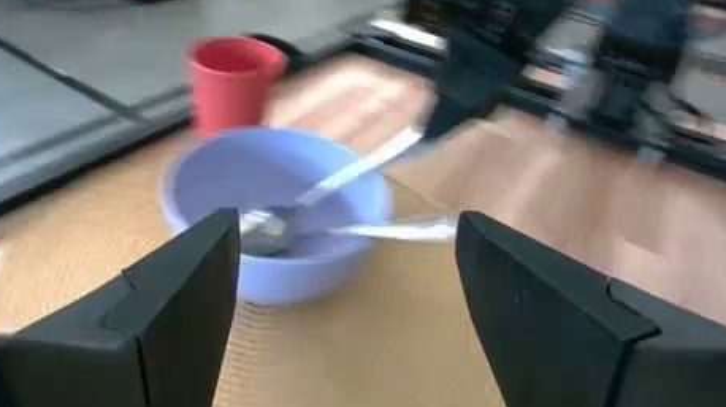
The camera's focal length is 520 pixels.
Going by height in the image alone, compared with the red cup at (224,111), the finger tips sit lower.
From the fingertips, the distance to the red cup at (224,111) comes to 35 cm.
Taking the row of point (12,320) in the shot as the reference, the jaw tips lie above it.
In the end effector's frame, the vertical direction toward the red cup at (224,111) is down.
